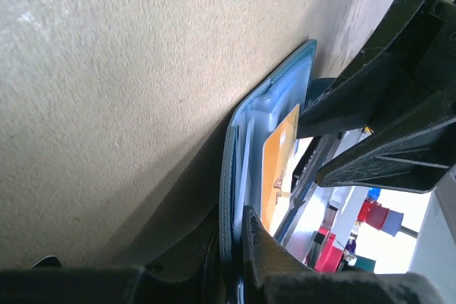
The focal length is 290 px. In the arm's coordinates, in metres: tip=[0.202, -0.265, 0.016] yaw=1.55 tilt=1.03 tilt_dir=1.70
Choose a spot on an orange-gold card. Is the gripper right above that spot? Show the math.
Orange-gold card: pixel (278, 153)
Where the gripper would land: (214, 199)
Error right in the picture ≈ 0.039 m
Error up in the picture ≈ 0.013 m
Picture right, in the arm's axes = (cos(yaw), sin(yaw)) = (cos(1.55), sin(1.55)) = (0.021, 1.000)
Picture up, in the arm's axes = (-sin(yaw), cos(yaw)) = (-1.000, 0.021)
Move = error right × picture right + error up × picture up = 0.039 × (0.021, 1.000) + 0.013 × (-1.000, 0.021) = (-0.012, 0.039) m
New position = tip + move = (0.202, -0.265) + (-0.012, 0.039) = (0.190, -0.226) m
Distance to move = √((-0.012)² + 0.039²) = 0.041 m
Lined up (within 0.02 m)? 0.041 ≥ 0.02, so no
